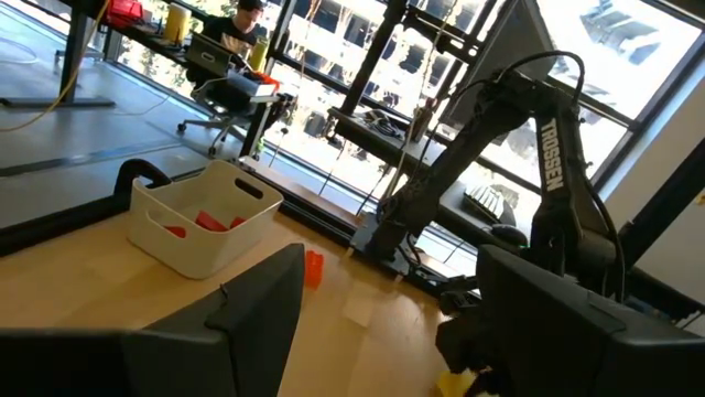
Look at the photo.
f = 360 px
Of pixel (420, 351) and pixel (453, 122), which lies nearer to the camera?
pixel (420, 351)
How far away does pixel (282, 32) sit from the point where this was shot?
approximately 3.299 m
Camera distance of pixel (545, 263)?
approximately 0.374 m
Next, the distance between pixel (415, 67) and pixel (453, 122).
approximately 2.328 m
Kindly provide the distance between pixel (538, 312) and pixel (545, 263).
approximately 0.343 m
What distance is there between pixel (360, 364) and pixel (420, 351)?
approximately 0.122 m
